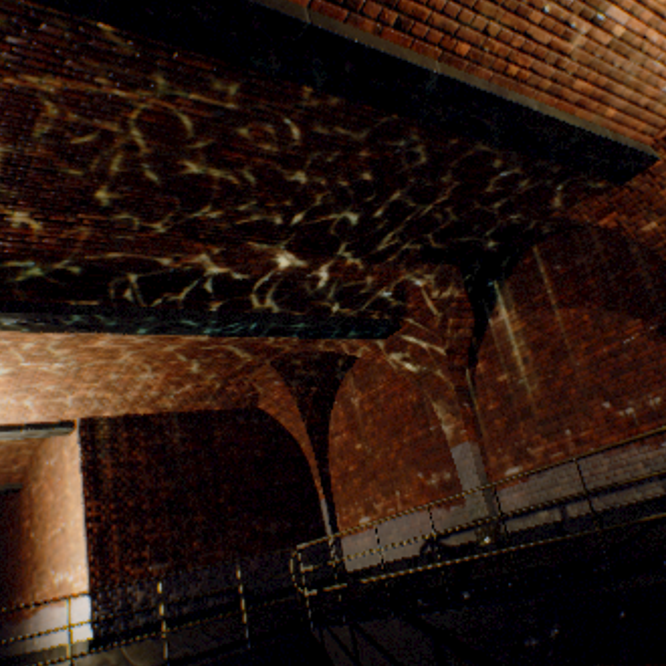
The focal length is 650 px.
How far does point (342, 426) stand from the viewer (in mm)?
14209

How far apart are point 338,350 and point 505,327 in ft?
10.5

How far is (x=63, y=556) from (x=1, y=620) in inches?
272

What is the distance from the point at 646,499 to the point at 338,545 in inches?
294

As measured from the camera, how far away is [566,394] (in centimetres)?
940

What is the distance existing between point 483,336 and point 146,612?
7604 millimetres

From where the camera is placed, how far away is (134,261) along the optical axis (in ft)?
25.6

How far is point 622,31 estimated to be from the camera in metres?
5.50

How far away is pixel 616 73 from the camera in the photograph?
5.93 m

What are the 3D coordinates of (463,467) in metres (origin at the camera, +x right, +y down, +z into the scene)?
(2.27, 2.26, 10.88)

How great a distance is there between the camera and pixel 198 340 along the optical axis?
1069 centimetres

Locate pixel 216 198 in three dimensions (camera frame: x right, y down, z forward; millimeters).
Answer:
(-1218, -1475, 7150)

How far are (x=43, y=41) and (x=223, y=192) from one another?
8.67 feet

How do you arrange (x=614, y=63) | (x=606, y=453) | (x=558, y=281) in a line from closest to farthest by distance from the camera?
(x=614, y=63)
(x=606, y=453)
(x=558, y=281)

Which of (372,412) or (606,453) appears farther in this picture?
(372,412)

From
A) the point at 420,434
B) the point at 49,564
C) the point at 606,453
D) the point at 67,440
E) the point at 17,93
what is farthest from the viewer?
the point at 49,564

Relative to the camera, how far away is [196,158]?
21.0ft

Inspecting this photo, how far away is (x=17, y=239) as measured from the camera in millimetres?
7007

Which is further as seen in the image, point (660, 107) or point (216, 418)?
point (216, 418)

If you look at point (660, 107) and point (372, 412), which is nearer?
point (660, 107)

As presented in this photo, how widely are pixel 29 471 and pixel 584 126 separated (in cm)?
1450

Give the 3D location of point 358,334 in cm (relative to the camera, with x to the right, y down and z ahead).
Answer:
(48, 0, 1079)

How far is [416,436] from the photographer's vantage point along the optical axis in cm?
1218
